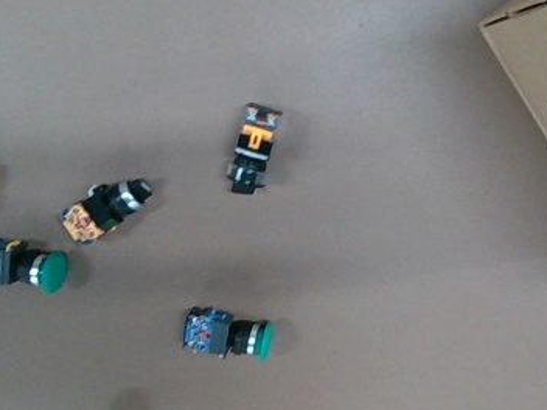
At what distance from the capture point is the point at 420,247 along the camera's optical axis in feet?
1.80

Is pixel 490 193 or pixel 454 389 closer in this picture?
pixel 490 193

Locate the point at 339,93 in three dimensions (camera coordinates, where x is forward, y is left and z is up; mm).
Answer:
(529, -58, 96)

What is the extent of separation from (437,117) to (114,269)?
326mm

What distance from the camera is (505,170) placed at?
52.8 centimetres

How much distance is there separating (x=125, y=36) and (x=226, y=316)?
25.8cm

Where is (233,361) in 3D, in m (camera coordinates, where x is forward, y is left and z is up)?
(0.586, 0.038, -0.153)

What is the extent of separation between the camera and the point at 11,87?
1.813 ft

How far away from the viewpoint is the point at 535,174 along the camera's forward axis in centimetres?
52.6

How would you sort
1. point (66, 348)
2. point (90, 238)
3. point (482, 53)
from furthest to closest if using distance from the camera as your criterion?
point (66, 348)
point (90, 238)
point (482, 53)

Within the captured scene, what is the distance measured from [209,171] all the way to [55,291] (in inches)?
6.97

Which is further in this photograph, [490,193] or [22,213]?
[22,213]

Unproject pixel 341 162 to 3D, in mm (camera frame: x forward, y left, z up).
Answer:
(540, -61, 38)

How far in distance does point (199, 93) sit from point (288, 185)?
109 mm

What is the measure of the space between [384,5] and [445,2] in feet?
0.17

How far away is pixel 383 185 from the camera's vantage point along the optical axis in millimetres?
541

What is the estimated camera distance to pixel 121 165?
558mm

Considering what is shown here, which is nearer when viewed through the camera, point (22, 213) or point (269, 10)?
point (269, 10)

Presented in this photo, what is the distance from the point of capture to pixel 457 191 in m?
0.54

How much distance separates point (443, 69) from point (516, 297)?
0.23 m

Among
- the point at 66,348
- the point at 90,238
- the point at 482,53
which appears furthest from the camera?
the point at 66,348

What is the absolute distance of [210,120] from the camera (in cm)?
54.3

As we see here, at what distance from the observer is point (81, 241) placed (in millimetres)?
550
